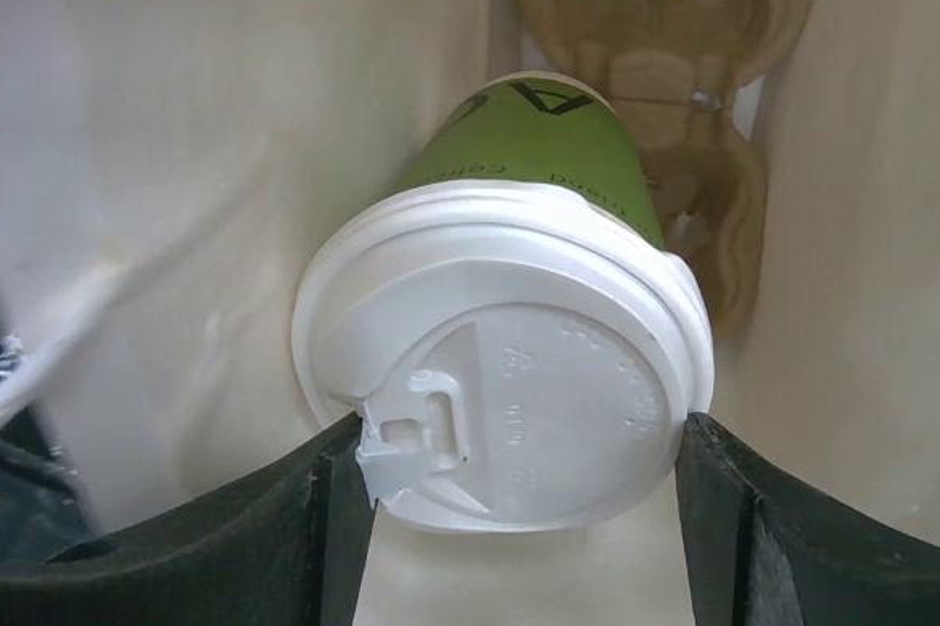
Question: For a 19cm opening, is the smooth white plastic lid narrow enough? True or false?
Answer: true

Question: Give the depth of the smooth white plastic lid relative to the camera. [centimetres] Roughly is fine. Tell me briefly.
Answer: Maybe 13cm.

